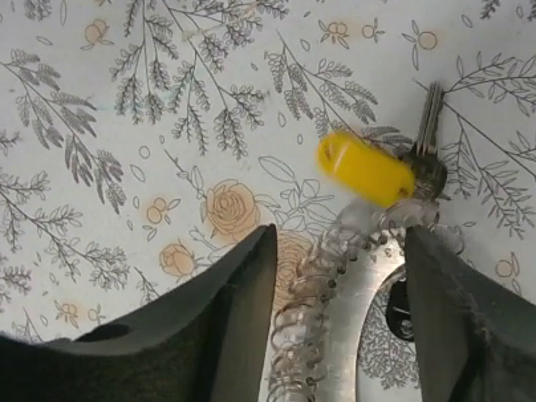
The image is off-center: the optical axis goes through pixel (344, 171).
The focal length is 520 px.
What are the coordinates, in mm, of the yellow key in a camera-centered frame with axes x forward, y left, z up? (233, -13, -1)
